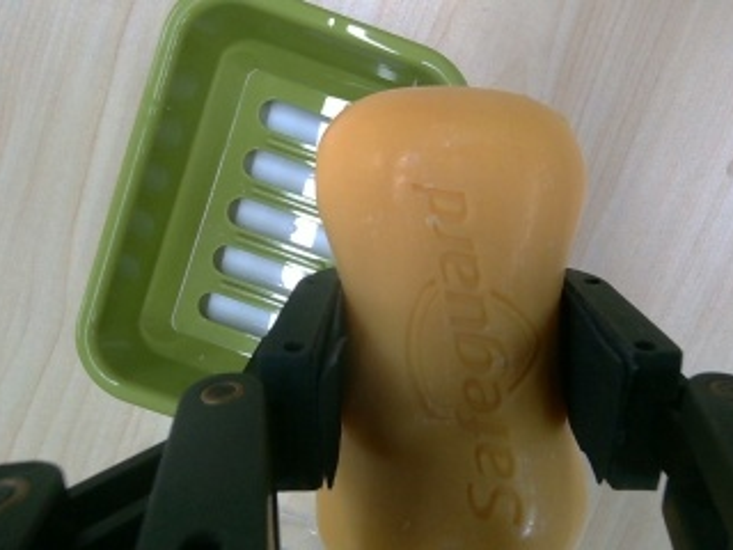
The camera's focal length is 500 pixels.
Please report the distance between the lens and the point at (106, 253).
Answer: 15 cm
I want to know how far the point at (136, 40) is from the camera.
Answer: 18 cm
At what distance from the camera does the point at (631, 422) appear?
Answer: 7 cm
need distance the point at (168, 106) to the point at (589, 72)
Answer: 14 cm
